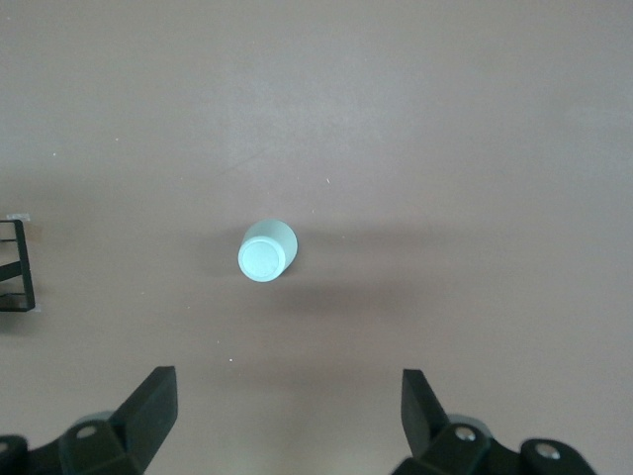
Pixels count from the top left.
How far back from the lens is the mint cup at pixel (267, 251)? Answer: approx. 0.445 m
Is the spot at pixel (225, 78) more distant from the camera than 0.9 m? Answer yes or no. Answer: no
Give me the range from the camera to the spot at pixel (102, 32). Answer: approx. 0.480 m
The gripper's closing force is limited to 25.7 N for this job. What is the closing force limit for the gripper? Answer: The closing force limit is 25.7 N.
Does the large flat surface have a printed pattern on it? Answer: No, it is plain grayish with only a few tiny light specks.
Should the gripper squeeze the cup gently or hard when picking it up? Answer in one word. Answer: Gently
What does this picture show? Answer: A pale aqua cup sits on a plain grayish surface, with two dark gripper fingers at the bottom and part of a black frame at the left edge.
